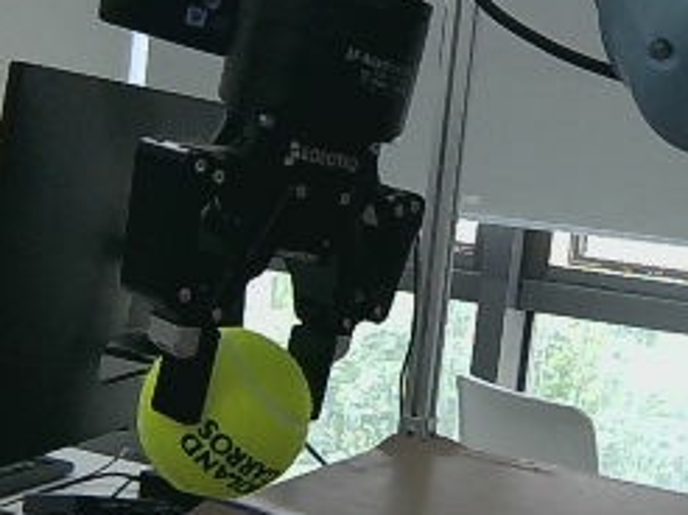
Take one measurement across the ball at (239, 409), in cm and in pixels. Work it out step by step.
Actual size ≈ 7.0 cm
Opposite edges: (146, 456), (303, 377)
Size in pixels = √((303 - 146)² + (456 - 377)²) = 176 px
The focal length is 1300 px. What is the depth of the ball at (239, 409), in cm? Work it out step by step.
Depth = focal length · actual size / size in pixels = 1300 · 7.0 / 176 = 51.7 cm
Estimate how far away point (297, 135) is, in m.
0.491
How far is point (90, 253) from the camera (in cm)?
110.4
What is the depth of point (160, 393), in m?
0.489
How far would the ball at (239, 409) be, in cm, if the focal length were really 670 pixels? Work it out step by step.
Depth = focal length · actual size / size in pixels = 670 · 7.0 / 176 = 26.6 cm
